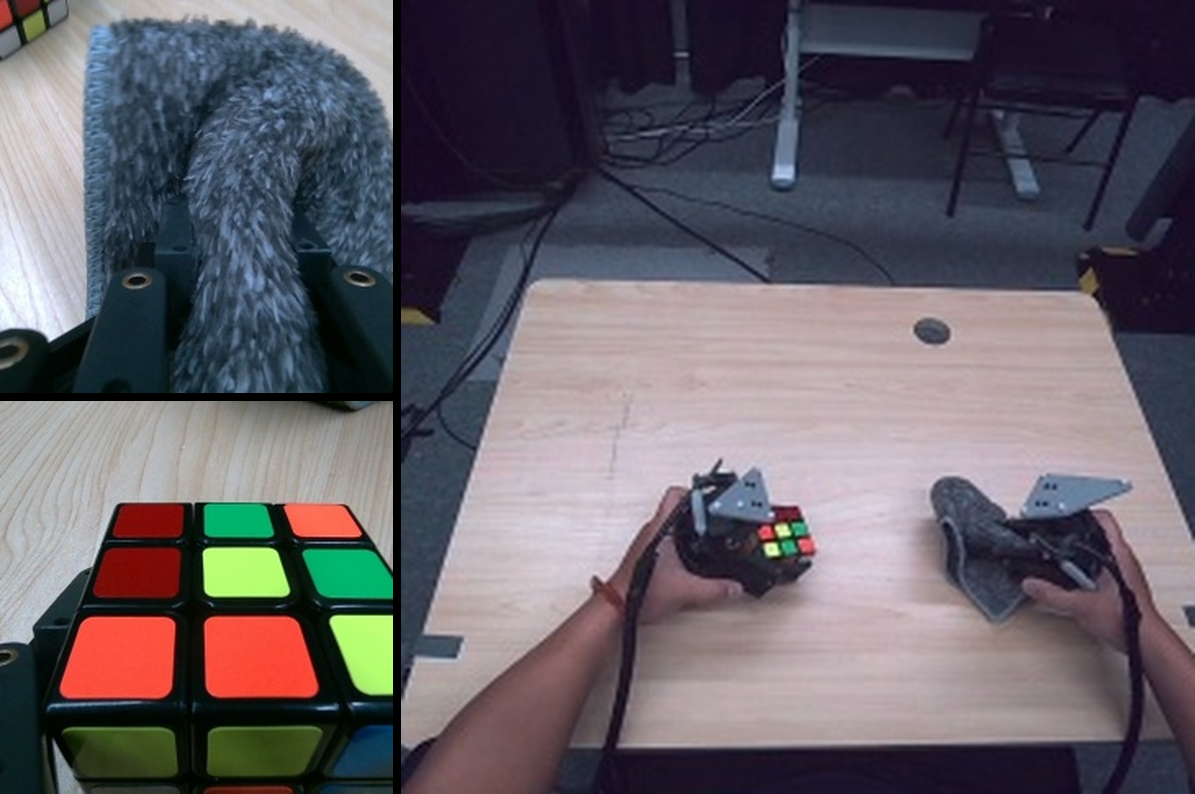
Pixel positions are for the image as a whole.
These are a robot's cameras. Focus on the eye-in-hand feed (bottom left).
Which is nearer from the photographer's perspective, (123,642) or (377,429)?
(123,642)

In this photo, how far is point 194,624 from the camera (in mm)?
72

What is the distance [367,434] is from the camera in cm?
18.8

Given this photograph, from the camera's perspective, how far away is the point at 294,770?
0.070m

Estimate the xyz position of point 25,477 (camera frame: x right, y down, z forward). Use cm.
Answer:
(-8.0, -5.7, 16.8)

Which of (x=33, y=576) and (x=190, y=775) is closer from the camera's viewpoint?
(x=190, y=775)

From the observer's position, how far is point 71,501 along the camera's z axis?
0.522ft

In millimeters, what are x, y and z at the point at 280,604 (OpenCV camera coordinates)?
(17, 2, 73)

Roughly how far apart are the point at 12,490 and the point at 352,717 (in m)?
0.167

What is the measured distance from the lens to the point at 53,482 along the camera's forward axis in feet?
0.544

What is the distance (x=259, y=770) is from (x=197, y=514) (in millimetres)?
65

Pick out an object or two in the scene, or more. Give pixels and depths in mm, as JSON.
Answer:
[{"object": "cube", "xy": [248, 604], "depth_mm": 73}]

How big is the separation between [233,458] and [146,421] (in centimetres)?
5.5

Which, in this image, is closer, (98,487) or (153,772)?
(153,772)

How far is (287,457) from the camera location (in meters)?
0.177

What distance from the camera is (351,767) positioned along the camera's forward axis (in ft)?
0.224

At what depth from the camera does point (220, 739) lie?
0.061 metres

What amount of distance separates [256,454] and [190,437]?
0.116ft
